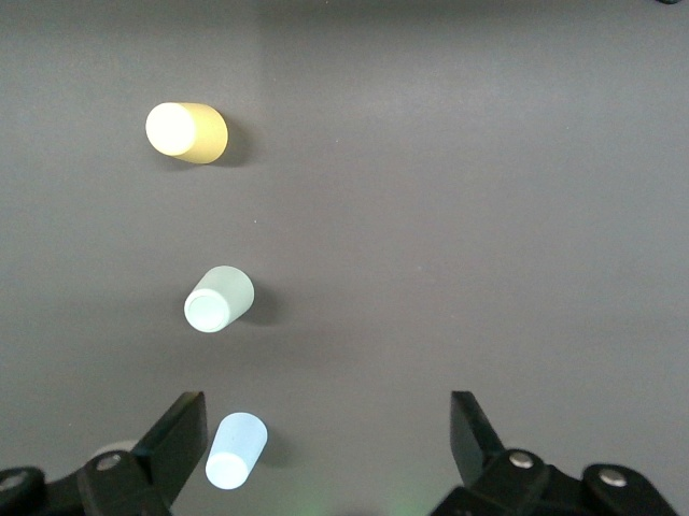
[request] Where along the depth axis is point <70, 166>, counting from the camera? Use a full sentence.
[reply] By my estimate, point <70, 166> is 55.0 cm from the camera.
[request] Compute the depth of point <195, 196> in camera coordinates. Use a full sentence.
[reply] From the viewpoint of this photo, point <195, 196> is 55.8 cm away.
[request] Give me the depth of point <576, 281>. Use a full sentence.
[reply] The camera sees point <576, 281> at a depth of 57.7 cm.
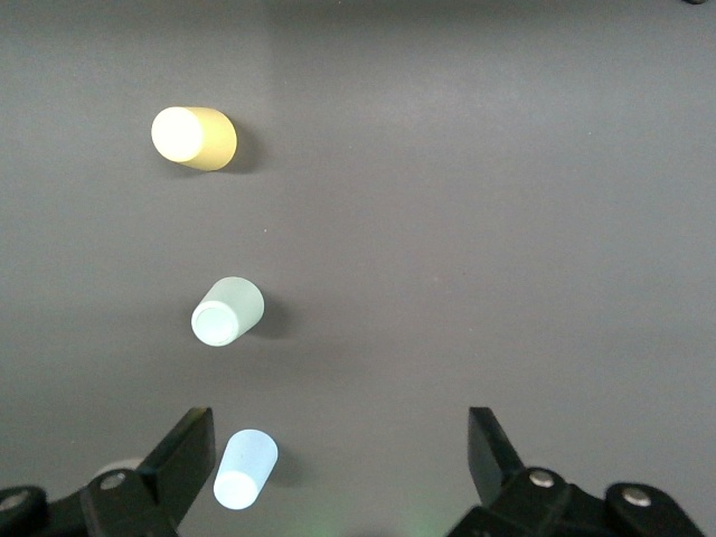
[request] Where along the depth axis is point <52, 53>, counting from the camera? Use a full sentence.
[reply] By my estimate, point <52, 53> is 51.8 cm from the camera.
[request] Compute the depth of point <443, 45> in camera coordinates. Use a full sentence.
[reply] From the viewpoint of this photo, point <443, 45> is 51.0 cm away.
[request] Give me the depth of point <546, 238>. Use a full sentence.
[reply] The camera sees point <546, 238> at a depth of 56.1 cm.
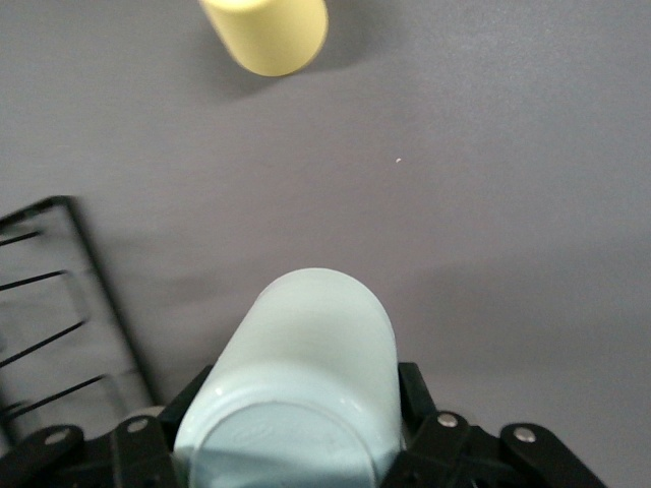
[request] Where along the depth axis is point <90, 463>, counting from the camera? Use a full sentence.
[reply] By my estimate, point <90, 463> is 10.2 cm from the camera.
[request] Compute the depth of point <416, 258> in camera coordinates. Use a full sentence.
[reply] From the viewpoint of this photo, point <416, 258> is 29.1 cm away.
[request] Give me the depth of point <144, 137>. Use a full sentence.
[reply] The camera sees point <144, 137> at a depth of 29.4 cm.
